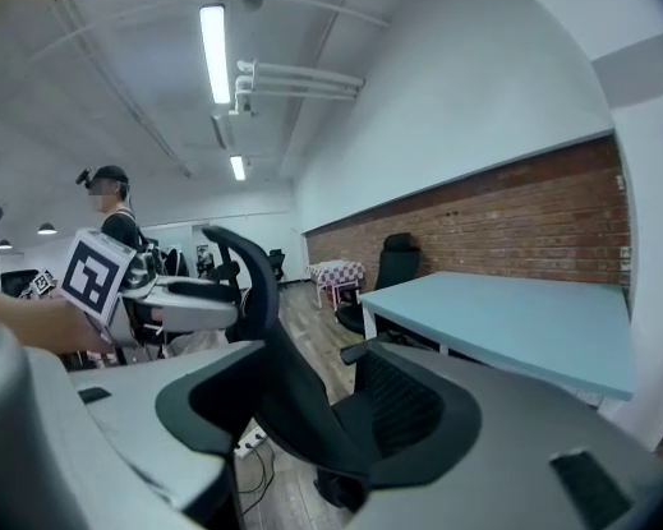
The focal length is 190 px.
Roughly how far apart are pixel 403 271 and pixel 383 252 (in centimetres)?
32.8

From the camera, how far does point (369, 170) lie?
1.760 meters

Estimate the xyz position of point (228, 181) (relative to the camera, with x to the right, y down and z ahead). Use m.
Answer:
(-2.532, -2.015, 4.152)

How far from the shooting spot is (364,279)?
244.7 cm

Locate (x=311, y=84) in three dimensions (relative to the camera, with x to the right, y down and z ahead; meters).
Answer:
(-0.171, -1.660, 1.377)

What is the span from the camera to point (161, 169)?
3.204 m

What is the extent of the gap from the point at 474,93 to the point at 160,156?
4.825 metres

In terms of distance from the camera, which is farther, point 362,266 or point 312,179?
point 312,179

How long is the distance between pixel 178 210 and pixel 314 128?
382.8 centimetres

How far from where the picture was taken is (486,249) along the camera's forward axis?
1.029 m

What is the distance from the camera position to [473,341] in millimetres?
475

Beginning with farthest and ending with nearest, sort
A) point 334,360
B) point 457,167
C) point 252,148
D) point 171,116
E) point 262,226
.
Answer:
point 262,226 → point 252,148 → point 171,116 → point 334,360 → point 457,167

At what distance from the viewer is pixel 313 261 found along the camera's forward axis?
4437 mm

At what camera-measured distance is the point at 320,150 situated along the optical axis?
8.937 ft

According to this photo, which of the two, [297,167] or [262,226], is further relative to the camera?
[262,226]

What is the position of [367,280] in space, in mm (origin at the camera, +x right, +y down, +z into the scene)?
(444, 193, 2411)

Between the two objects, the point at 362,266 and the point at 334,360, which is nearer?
the point at 334,360

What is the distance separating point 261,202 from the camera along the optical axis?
4.425m

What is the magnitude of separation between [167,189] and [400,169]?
17.234ft

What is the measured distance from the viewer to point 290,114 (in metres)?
2.352

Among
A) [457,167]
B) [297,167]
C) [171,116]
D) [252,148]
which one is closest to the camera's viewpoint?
[457,167]

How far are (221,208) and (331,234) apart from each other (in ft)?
9.693

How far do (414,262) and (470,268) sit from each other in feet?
1.376
